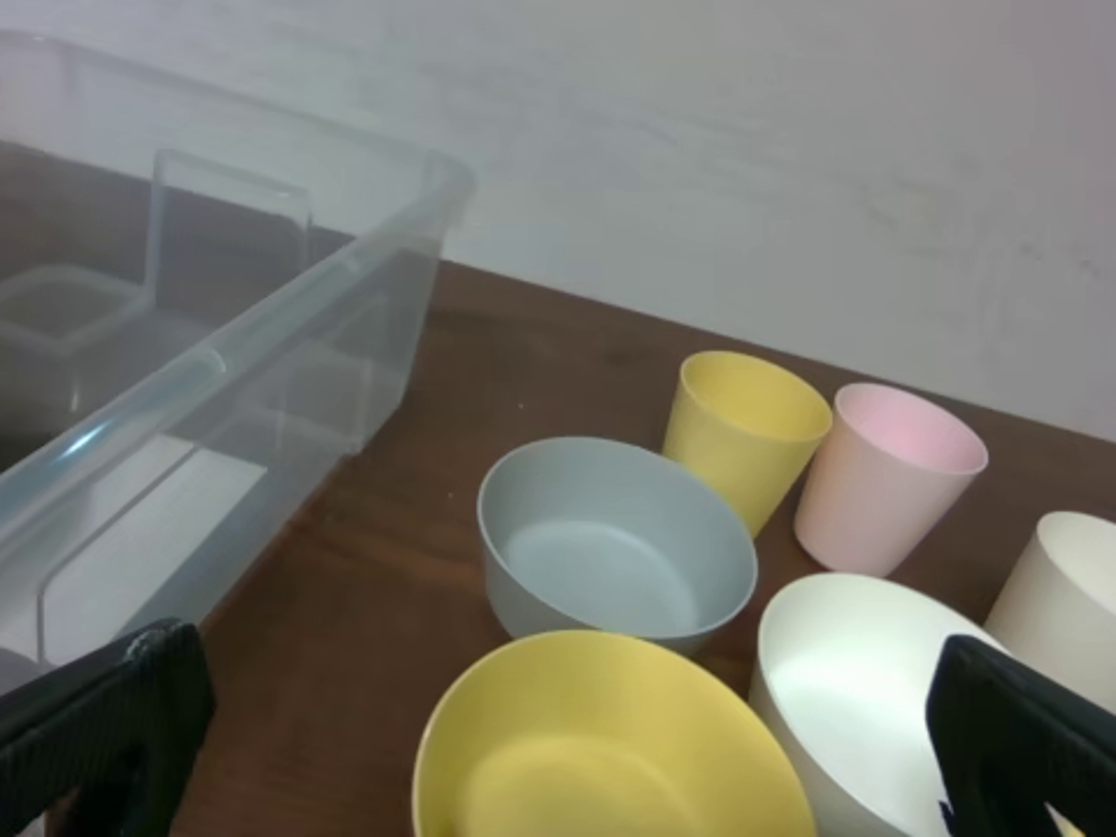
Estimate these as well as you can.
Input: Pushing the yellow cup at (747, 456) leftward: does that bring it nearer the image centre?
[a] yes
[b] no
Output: [a] yes
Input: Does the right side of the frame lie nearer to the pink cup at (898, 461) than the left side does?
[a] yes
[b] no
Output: [a] yes
